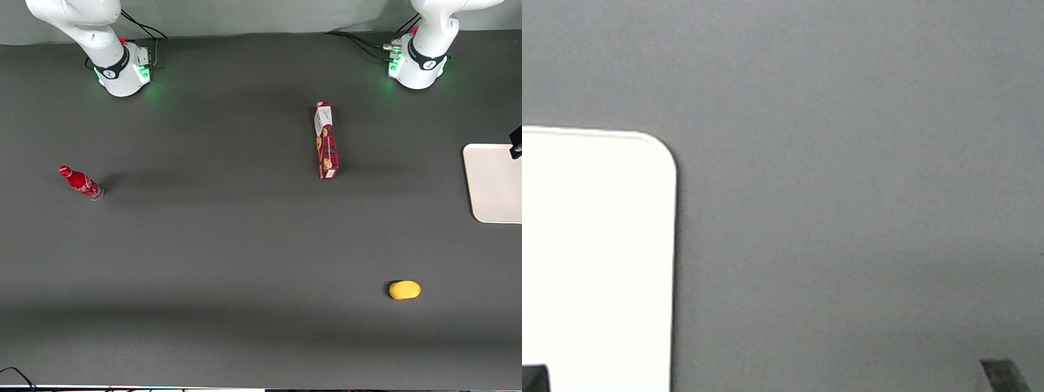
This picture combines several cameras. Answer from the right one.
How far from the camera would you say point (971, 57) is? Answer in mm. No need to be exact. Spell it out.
Five hundred sixty millimetres.
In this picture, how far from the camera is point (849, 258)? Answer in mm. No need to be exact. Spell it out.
Five hundred ninety-nine millimetres.
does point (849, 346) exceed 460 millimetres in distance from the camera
Yes.
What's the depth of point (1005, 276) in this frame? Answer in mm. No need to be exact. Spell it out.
Five hundred ninety-one millimetres.
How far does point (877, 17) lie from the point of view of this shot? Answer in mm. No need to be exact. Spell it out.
Five hundred sixty millimetres.
